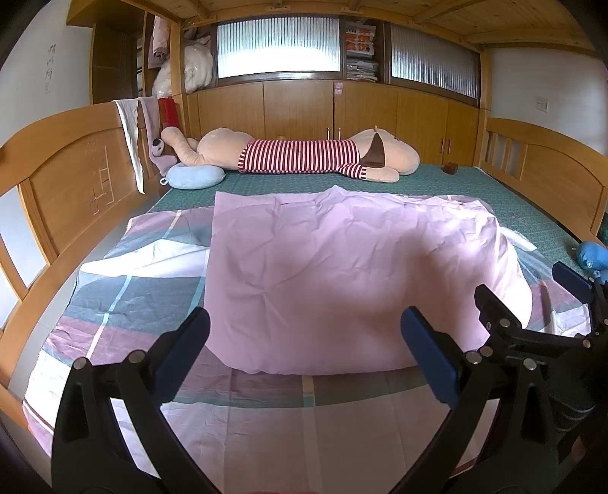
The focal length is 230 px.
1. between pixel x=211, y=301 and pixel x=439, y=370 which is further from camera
pixel x=211, y=301
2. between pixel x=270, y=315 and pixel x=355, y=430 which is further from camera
pixel x=270, y=315
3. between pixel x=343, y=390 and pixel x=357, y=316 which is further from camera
pixel x=357, y=316
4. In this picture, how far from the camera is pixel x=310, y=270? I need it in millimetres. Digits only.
348
